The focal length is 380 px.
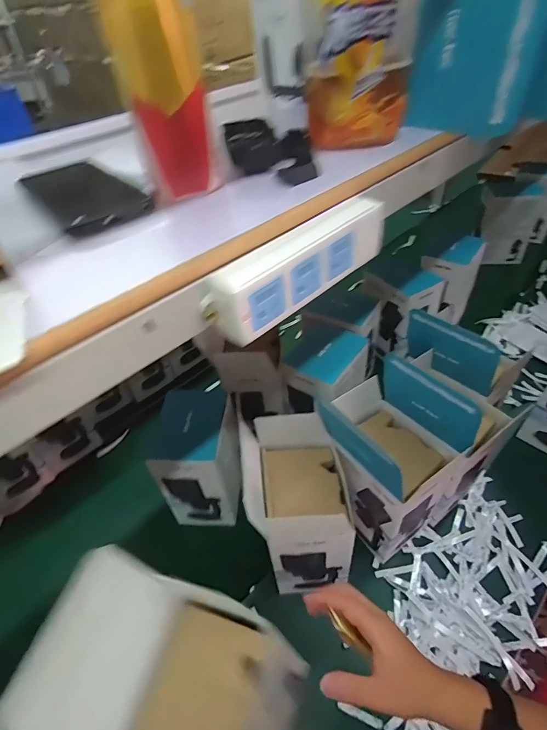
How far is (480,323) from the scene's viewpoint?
109.6cm

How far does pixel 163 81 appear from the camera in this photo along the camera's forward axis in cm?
27.3

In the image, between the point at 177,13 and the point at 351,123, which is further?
the point at 351,123

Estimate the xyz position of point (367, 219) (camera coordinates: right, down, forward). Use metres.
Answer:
(0.080, -0.123, 0.322)

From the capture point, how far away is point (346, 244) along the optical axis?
12.36 inches

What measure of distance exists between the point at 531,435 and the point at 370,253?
2.220 feet

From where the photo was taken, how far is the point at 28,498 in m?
0.826

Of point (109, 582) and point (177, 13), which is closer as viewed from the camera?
point (177, 13)

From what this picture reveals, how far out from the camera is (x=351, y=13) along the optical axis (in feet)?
1.011

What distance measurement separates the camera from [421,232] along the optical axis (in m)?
1.391

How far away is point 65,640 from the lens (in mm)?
354

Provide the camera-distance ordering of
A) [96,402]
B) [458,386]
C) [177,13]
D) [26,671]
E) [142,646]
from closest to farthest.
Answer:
[177,13] → [26,671] → [142,646] → [458,386] → [96,402]

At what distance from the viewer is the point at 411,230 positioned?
4.612 feet

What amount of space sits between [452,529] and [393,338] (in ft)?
1.497

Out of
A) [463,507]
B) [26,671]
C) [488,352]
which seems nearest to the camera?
[26,671]

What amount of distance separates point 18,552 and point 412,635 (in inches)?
38.02

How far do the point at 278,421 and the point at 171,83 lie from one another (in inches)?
16.68

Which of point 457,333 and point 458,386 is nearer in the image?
point 457,333

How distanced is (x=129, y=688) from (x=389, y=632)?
262mm

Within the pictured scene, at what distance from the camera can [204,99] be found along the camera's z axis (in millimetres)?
289

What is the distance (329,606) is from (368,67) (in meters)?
0.523

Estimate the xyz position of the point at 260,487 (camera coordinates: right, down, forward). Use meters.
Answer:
(-0.018, 0.171, 0.530)

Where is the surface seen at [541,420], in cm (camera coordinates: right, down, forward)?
(53.3, 11.0, 75.5)
